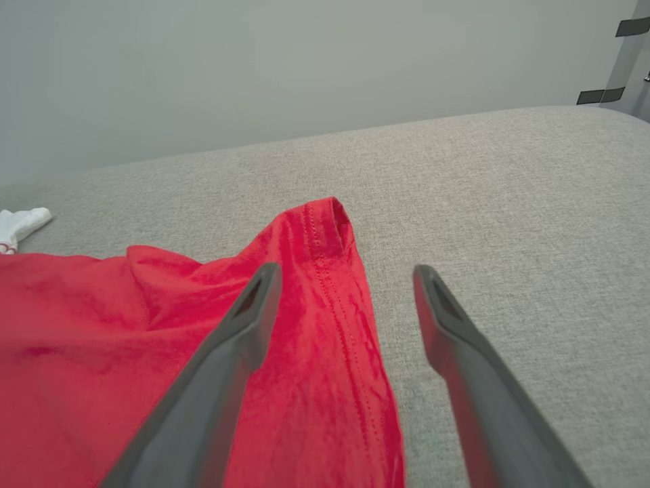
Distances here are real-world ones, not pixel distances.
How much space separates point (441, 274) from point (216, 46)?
1.543 ft

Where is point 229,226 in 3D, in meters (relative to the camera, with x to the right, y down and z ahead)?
(-0.069, -0.013, 0.243)

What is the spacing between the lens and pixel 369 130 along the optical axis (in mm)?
353

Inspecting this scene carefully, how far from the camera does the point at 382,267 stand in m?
0.197

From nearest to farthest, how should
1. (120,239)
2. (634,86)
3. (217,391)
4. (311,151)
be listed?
(217,391) < (120,239) < (311,151) < (634,86)

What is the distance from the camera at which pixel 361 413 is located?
0.446 ft

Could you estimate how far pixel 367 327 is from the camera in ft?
0.539

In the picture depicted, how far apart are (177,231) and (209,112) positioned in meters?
0.372

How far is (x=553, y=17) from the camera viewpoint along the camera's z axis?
0.416m

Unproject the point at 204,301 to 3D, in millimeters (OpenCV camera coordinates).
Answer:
(-64, 31, 179)

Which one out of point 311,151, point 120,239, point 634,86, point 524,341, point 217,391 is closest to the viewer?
point 217,391

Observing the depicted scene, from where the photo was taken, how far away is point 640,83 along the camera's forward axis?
124.2cm

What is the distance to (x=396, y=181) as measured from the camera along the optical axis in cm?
25.9

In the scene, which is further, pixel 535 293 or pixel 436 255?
pixel 436 255

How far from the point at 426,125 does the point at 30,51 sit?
59.6 cm

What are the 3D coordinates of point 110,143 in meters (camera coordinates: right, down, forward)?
(-0.388, -0.182, 0.601)

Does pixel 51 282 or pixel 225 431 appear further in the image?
pixel 51 282

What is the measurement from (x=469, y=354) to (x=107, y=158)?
72.7 centimetres

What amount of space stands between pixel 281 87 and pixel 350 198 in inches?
13.48

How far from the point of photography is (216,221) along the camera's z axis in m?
0.250

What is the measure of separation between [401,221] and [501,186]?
0.083m

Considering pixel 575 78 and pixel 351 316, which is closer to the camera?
pixel 351 316

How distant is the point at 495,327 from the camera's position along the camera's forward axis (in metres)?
0.160
